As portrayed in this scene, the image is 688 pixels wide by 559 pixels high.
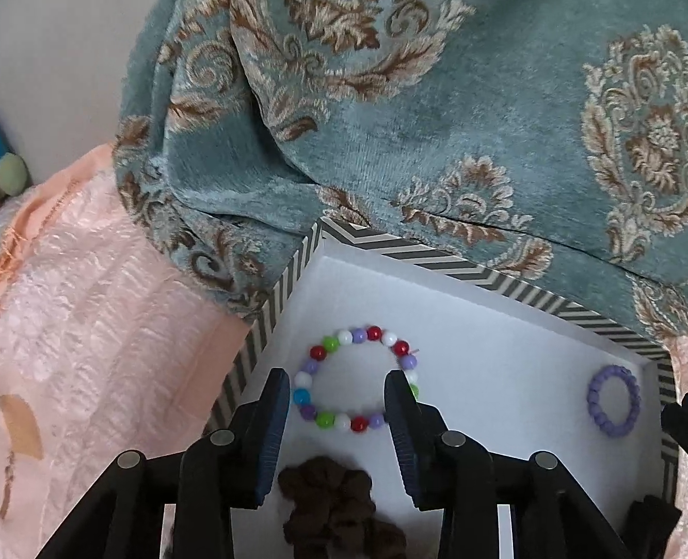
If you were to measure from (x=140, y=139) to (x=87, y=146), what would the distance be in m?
0.217

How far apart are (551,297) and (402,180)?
5.43 inches

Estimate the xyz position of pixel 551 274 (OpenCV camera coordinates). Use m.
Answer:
(0.170, -0.007, 0.221)

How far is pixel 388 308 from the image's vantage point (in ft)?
0.658

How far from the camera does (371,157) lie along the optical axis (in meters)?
0.228

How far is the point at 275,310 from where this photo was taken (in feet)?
0.557

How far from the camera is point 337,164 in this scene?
0.233 m

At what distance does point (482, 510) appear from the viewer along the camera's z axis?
0.049 m

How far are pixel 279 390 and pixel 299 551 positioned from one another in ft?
0.278

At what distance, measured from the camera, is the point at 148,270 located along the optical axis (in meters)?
0.206

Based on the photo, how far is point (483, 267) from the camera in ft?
0.624

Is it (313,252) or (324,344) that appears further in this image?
(313,252)

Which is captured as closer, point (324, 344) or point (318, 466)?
point (318, 466)

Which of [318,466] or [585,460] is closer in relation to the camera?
[318,466]

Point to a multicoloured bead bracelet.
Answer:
[325, 348]

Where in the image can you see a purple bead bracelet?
(614, 402)

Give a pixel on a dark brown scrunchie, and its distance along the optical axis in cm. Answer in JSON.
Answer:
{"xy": [339, 524], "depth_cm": 11.2}

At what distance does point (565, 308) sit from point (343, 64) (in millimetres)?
236

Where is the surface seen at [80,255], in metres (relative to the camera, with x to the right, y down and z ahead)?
(-0.224, -0.026, 0.203)

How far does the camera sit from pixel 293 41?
16.8cm

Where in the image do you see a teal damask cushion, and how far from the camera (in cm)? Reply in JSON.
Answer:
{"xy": [442, 121], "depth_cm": 20.5}
